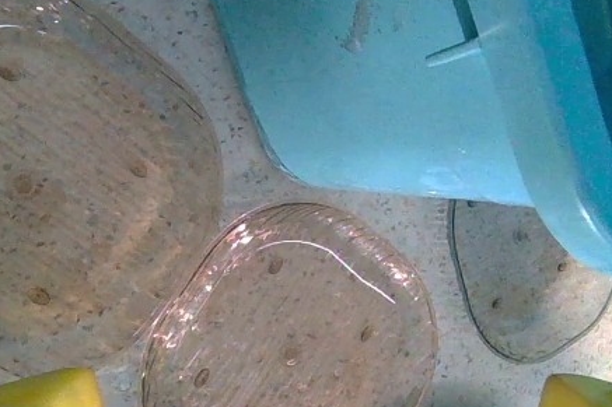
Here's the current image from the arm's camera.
Query: Sorting the image centre and the larger brown plate located at (17, 174) by x ascending, which comes first, the centre or the object?
Result: The object
Query: If this photo were printed on thin paper and viewed from the printed side, on which side would the larger brown plate located at (17, 174) be: right or left?
Result: Left
